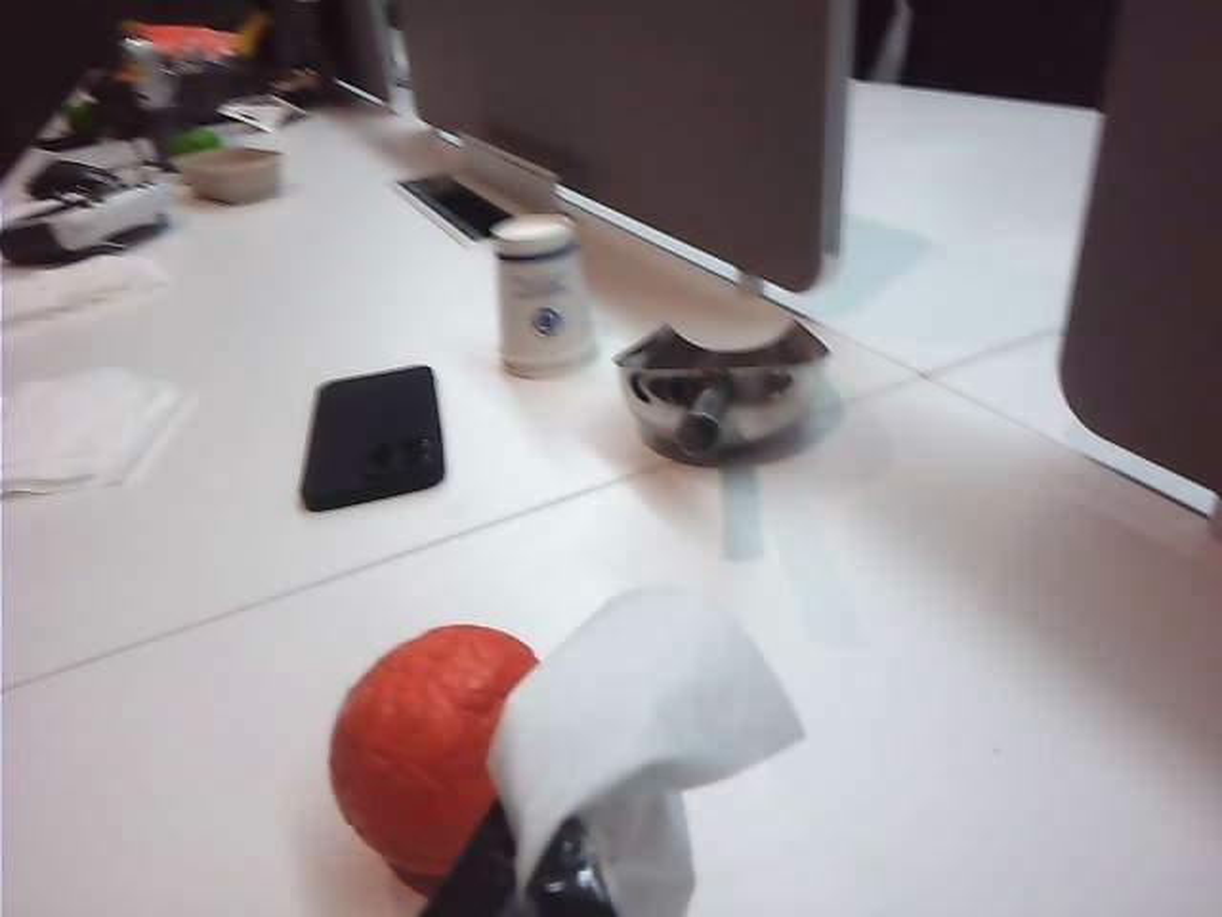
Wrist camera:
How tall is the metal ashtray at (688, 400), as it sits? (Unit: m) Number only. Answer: 0.057
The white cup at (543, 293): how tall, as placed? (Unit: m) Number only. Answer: 0.097
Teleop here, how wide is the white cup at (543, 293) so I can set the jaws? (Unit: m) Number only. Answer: 0.060
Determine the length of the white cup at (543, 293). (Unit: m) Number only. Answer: 0.111
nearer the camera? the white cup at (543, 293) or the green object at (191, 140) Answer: white cup
